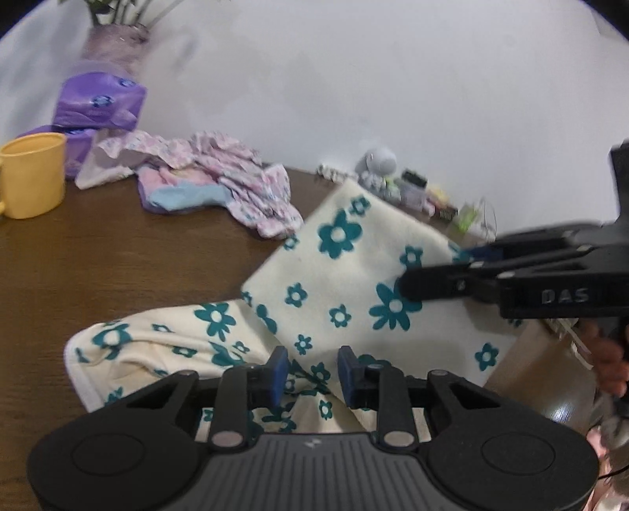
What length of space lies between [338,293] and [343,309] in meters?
0.010

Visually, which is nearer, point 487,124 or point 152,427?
point 152,427

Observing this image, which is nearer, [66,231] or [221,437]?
[221,437]

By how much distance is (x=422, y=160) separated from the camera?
32.44 inches

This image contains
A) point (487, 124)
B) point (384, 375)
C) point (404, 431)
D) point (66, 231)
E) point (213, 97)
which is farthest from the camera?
point (487, 124)

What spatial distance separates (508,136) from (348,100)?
0.771 meters

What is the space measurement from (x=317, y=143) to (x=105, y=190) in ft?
1.708

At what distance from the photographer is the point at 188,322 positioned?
176 mm

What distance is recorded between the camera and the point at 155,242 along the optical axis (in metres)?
0.258

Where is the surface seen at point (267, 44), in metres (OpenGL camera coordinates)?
(-0.098, 0.510, -0.458)

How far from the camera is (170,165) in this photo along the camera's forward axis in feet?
1.176

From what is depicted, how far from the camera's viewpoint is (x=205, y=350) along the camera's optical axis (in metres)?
0.163

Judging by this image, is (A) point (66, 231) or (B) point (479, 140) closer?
(A) point (66, 231)

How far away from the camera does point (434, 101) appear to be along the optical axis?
0.691 metres

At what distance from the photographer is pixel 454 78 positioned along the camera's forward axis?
650 millimetres

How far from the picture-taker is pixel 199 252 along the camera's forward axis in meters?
0.274

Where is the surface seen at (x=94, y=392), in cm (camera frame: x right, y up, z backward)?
(-12.4, -6.2, -12.2)

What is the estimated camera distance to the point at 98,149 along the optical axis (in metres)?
0.278

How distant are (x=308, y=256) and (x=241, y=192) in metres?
0.237

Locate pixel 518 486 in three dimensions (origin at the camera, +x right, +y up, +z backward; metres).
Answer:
(0.041, -0.041, -0.036)

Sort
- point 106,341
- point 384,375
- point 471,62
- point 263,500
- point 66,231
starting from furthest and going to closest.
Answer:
1. point 471,62
2. point 66,231
3. point 106,341
4. point 384,375
5. point 263,500

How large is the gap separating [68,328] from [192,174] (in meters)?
0.293

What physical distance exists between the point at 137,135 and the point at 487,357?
46.6 centimetres
